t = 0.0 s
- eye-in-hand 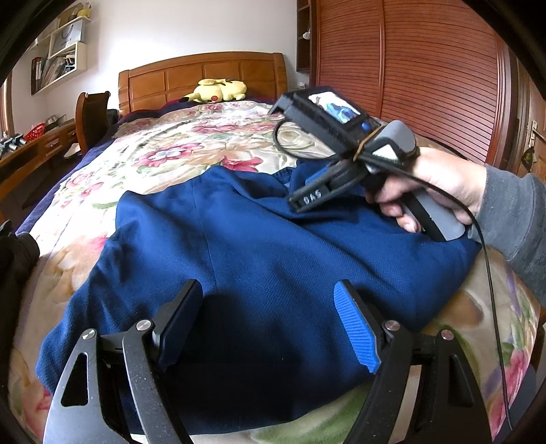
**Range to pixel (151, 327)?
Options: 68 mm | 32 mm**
68 mm

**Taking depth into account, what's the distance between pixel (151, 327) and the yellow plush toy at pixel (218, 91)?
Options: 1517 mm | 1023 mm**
1517 mm

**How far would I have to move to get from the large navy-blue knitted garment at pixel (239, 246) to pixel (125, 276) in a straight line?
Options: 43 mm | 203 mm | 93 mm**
93 mm

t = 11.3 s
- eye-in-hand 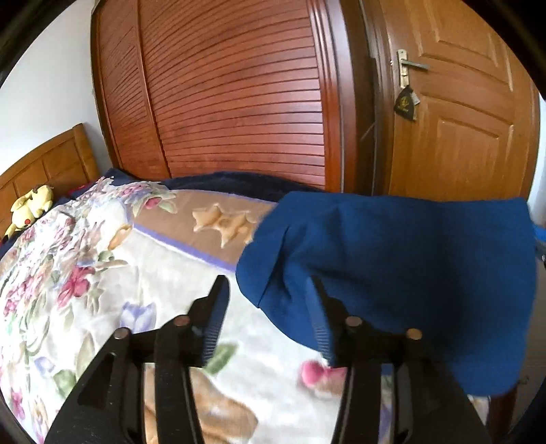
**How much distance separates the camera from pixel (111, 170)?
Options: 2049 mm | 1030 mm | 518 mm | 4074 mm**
1030 mm

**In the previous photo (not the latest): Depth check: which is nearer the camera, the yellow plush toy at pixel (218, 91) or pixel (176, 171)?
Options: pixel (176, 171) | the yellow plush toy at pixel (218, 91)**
pixel (176, 171)

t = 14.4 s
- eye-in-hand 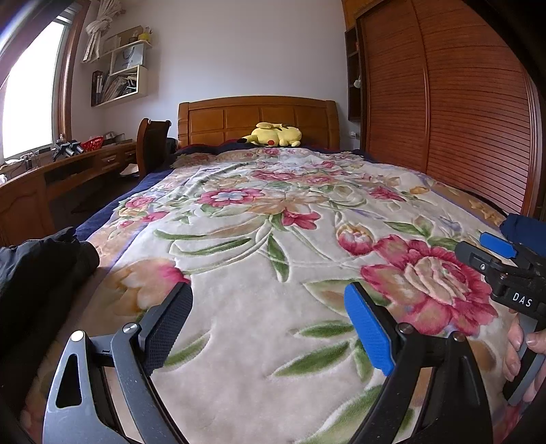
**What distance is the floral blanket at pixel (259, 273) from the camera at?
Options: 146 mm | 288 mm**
288 mm

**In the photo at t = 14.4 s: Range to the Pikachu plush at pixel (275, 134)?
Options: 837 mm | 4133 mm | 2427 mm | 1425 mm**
1425 mm

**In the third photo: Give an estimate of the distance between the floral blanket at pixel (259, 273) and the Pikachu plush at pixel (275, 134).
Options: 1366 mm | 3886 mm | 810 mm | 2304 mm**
1366 mm

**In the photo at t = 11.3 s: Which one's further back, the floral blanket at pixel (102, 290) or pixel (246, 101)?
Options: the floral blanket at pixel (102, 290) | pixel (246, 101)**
pixel (246, 101)

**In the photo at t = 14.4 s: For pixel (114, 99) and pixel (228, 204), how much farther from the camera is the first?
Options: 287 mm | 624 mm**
624 mm

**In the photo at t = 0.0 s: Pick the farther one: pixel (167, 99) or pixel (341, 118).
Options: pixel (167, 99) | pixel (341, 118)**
pixel (167, 99)

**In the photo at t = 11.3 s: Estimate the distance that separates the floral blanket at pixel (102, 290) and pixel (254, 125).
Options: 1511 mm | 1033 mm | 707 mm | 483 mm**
483 mm

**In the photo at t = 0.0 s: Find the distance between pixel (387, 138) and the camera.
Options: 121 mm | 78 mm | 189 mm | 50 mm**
121 mm

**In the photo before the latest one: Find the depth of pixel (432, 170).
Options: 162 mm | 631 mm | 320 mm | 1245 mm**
631 mm

